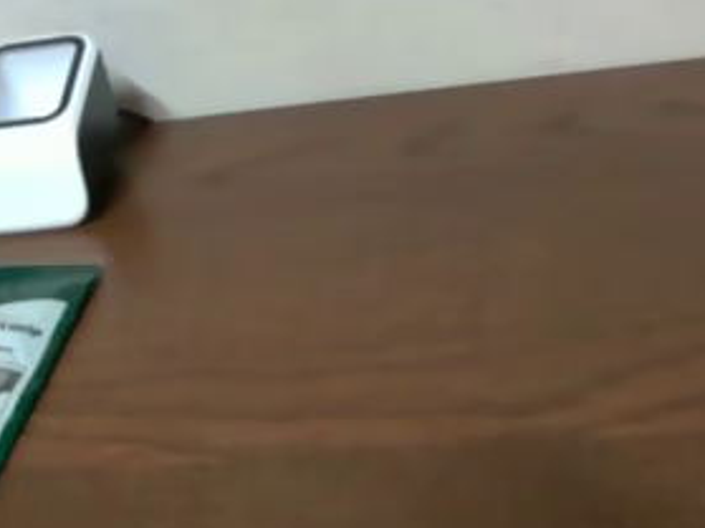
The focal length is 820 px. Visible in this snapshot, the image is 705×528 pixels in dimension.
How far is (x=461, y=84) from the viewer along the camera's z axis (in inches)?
23.72

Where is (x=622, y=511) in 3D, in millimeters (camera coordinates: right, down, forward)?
(91, 84, 286)

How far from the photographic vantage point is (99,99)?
1.731ft

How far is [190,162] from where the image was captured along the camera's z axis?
1.823ft

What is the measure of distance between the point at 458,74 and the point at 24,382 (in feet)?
1.235

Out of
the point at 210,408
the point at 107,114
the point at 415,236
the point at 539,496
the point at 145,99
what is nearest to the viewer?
the point at 539,496

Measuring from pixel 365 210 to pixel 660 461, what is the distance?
22.6cm

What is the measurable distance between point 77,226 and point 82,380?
0.503ft

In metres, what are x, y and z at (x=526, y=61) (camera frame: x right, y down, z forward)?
(0.124, -0.145, 0.592)

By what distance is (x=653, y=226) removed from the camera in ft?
1.395

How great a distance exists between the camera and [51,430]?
35.3cm

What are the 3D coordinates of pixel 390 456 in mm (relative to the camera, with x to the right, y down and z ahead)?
(14, 74, 318)

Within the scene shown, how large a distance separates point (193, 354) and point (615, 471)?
19.1 cm

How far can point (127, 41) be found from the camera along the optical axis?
0.589m

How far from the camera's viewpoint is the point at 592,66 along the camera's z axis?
59.4cm

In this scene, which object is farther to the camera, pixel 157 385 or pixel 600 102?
pixel 600 102

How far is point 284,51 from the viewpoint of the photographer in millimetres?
591

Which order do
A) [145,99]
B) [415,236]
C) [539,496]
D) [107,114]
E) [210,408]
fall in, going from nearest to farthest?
[539,496] < [210,408] < [415,236] < [107,114] < [145,99]

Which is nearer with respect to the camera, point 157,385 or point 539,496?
point 539,496

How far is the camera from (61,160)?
0.476 meters

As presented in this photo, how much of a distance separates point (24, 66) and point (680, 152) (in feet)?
1.345

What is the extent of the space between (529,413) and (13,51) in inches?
16.10

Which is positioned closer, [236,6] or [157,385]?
[157,385]
